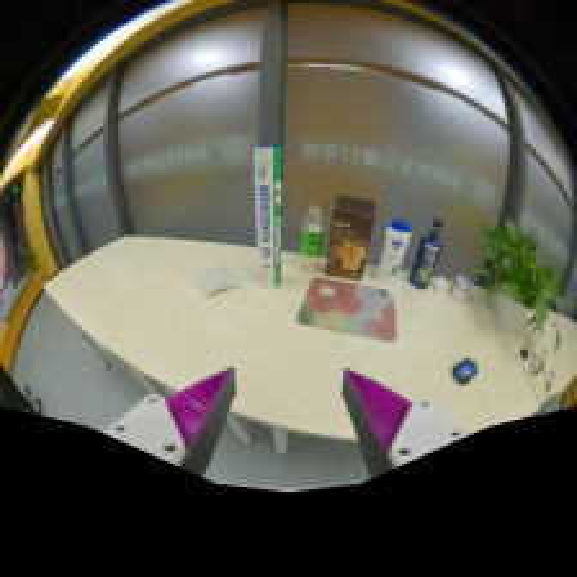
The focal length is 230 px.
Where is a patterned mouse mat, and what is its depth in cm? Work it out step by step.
Pixel: (349, 310)
Opposite edges: (304, 297), (395, 317)
Size in the image = √((395 - 304)² + (317 - 297)²) = 93 px
Actual size ≈ 25.7 cm
Depth = focal length × actual size / size in the image = 230 × 25.7 / 93 = 63.6 cm
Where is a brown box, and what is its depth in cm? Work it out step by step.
Pixel: (351, 238)
Opposite edges: (329, 234), (370, 241)
Size in the image = √((370 - 329)² + (241 - 234)²) = 42 px
Actual size ≈ 11.9 cm
Depth = focal length × actual size / size in the image = 230 × 11.9 / 42 = 65.2 cm
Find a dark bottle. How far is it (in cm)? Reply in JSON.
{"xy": [428, 253], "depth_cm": 58.9}
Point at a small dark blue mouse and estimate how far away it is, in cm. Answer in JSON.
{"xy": [467, 372], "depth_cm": 36.2}
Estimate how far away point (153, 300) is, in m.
0.599
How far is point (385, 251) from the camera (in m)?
0.628
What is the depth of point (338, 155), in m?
0.664
